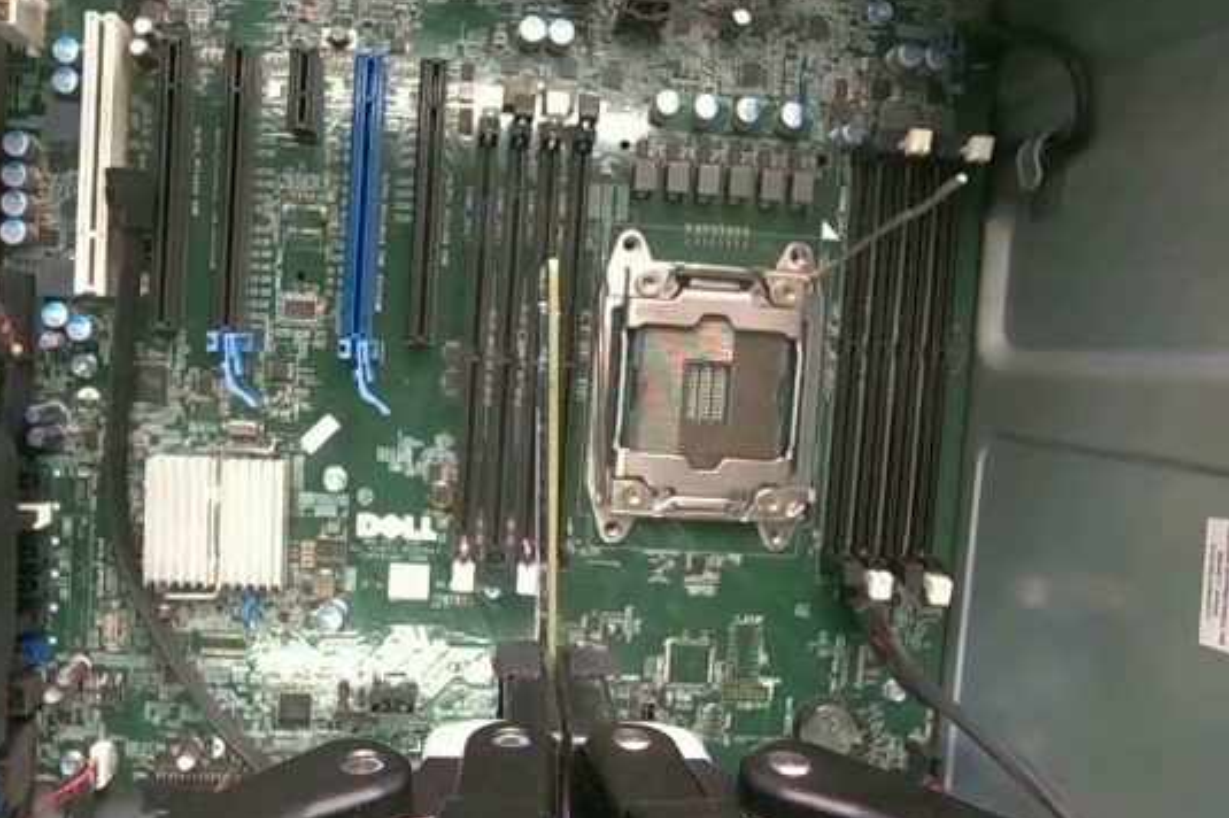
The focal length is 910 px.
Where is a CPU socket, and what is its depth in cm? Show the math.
Position in the image: (708, 355)
Edge pixels: (696, 519), (713, 264)
Apparent size = sqrt((713 - 696)^2 + (519 - 264)^2) = 256 px
True size: about 8.4 cm
Depth = focal length * true size / apparent size = 910 * 8.4 / 256 = 29.9 cm
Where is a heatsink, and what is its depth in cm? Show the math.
Position in the image: (217, 508)
Edge pixels: (143, 525), (286, 525)
Apparent size = 286 - 143 = 143 px
True size: about 4.5 cm
Depth = focal length * true size / apparent size = 910 * 4.5 / 143 = 28.6 cm
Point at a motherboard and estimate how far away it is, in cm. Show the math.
Position in the image: (508, 348)
Edge pixels: (37, 348), (968, 329)
Apparent size = sqrt((968 - 37)^2 + (348 - 329)^2) = 931 px
True size: about 30.6 cm
Depth = focal length * true size / apparent size = 910 * 30.6 / 931 = 29.9 cm
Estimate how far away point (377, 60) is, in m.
0.285
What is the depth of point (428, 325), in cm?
29.4
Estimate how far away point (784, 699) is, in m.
0.312
